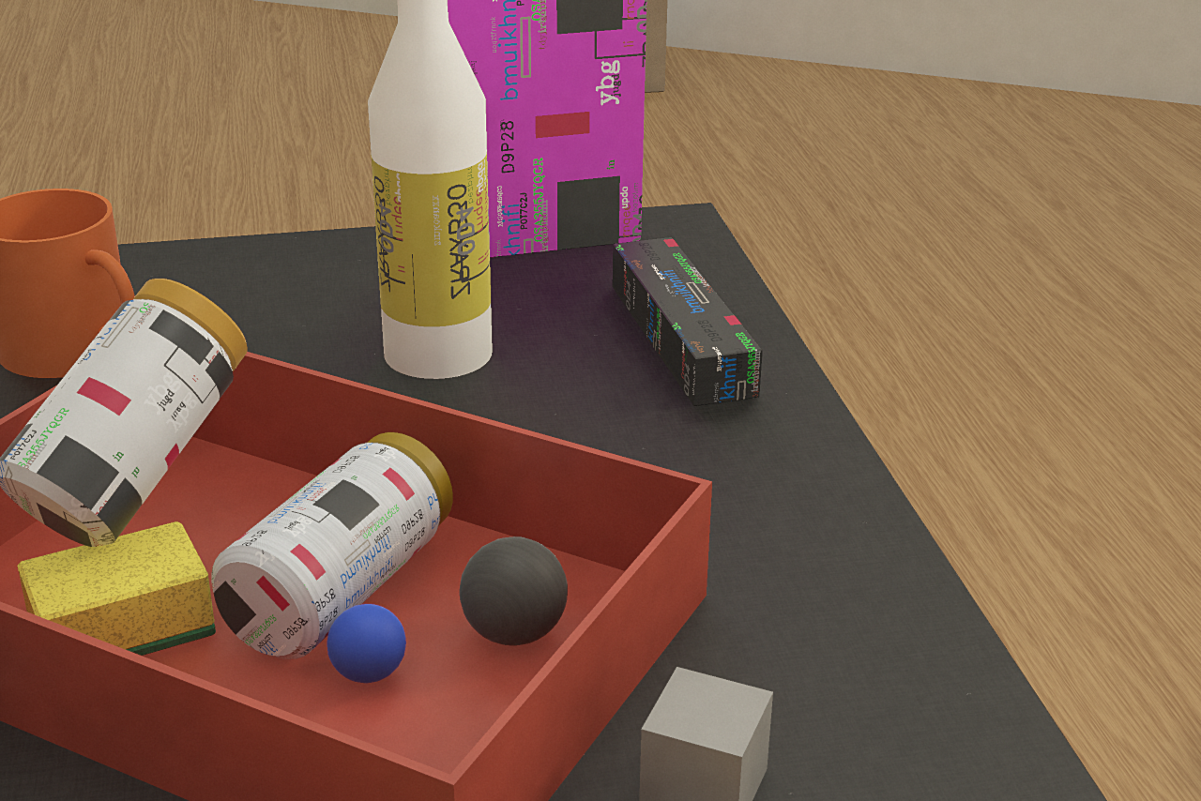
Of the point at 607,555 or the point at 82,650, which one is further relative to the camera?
the point at 607,555

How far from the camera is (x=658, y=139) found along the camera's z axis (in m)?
3.777

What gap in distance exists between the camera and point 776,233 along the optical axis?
3.317 metres

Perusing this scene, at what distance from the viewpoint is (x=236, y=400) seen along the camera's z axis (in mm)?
1001

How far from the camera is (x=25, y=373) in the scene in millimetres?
1108

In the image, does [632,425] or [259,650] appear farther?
[632,425]

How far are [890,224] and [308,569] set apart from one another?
8.848 ft

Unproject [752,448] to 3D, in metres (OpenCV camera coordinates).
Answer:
(0.097, 0.031, 1.036)

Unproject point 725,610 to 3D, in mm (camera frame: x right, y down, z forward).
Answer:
(69, 115, 888)

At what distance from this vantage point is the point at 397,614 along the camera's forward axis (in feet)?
2.877

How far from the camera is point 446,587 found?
0.899m

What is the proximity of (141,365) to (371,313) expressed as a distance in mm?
366

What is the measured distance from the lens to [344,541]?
0.832 metres

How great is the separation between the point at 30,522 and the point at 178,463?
0.324 ft

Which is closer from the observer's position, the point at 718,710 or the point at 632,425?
the point at 718,710

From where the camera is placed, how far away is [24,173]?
3559 millimetres

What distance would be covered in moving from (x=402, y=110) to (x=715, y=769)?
0.488 m
